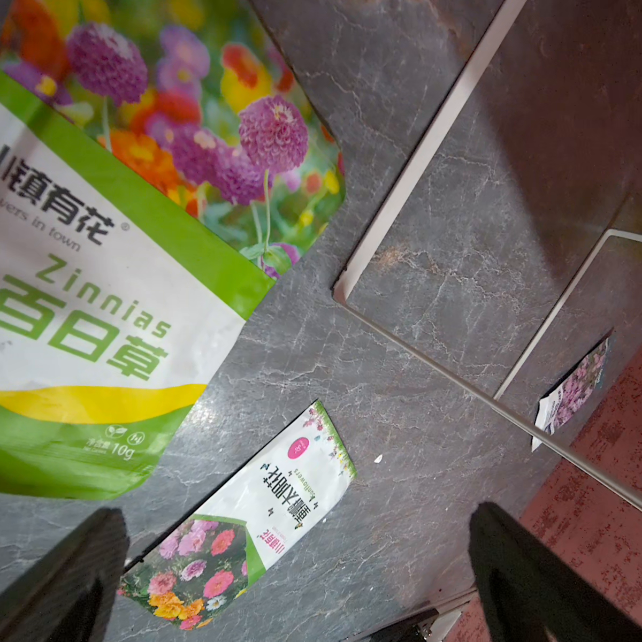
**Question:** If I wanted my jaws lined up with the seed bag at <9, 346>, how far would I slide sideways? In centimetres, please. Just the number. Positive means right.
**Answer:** -9

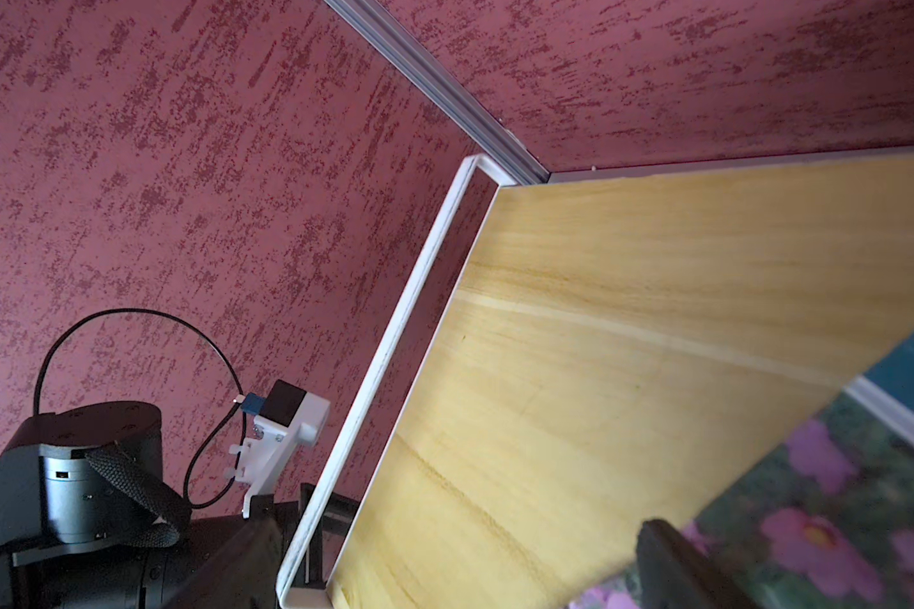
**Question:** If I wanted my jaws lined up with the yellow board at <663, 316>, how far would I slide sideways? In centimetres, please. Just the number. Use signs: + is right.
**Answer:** 6

